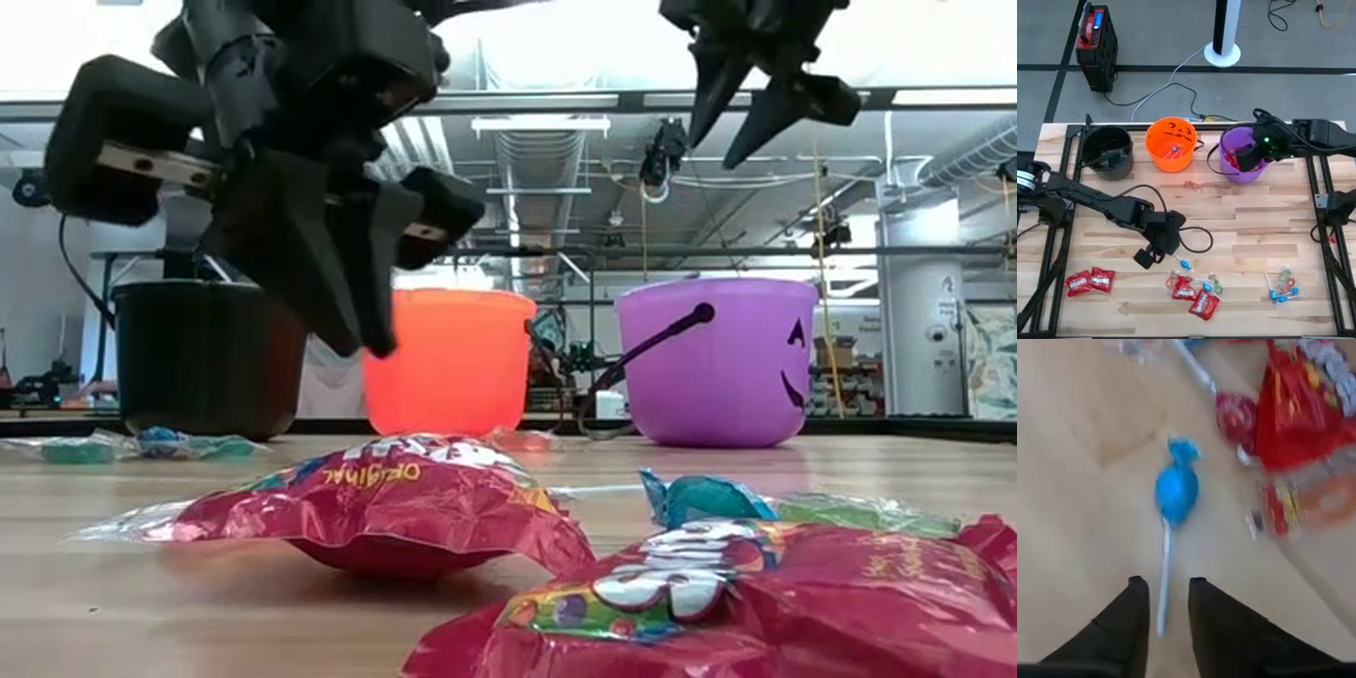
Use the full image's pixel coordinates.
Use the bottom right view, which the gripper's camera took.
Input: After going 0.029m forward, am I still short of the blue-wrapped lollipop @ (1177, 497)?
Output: yes
